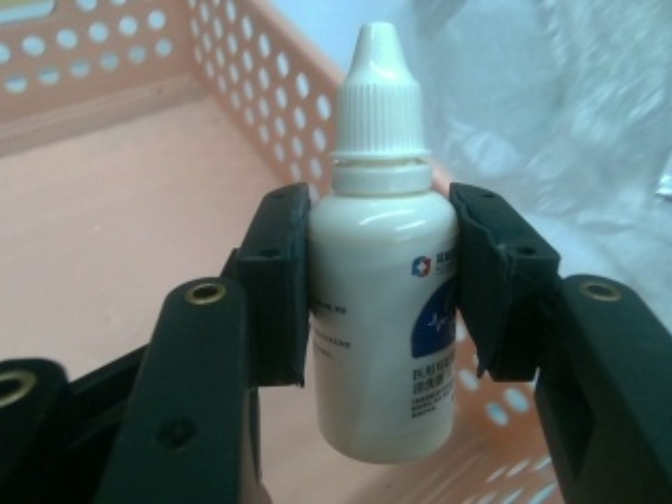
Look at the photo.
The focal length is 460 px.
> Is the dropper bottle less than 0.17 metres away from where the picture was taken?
Yes
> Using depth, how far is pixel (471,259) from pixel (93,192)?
0.200 metres
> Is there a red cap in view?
No
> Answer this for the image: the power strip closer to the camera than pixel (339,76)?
I don't see a power strip.
